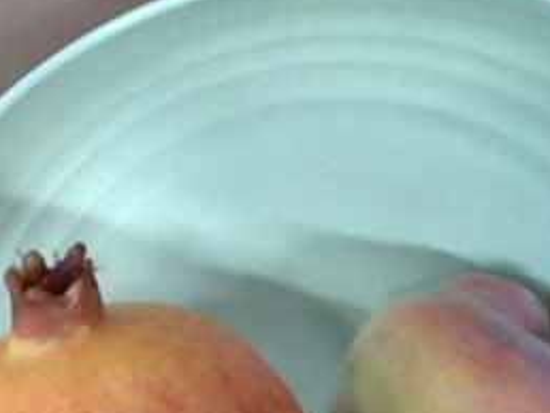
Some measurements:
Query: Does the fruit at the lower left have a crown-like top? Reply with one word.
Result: Yes
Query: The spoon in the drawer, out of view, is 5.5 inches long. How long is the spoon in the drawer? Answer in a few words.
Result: 5.5 inches
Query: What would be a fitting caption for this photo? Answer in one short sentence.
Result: A pomegranate and another reddish-yellow fruit rest on a pale green plate.
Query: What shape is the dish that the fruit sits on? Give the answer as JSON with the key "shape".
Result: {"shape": "round"}
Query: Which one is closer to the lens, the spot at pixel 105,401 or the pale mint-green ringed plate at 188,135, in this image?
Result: the spot at pixel 105,401
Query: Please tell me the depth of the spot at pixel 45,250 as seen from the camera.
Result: 7.5 inches
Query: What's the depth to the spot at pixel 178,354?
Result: 5.1 inches
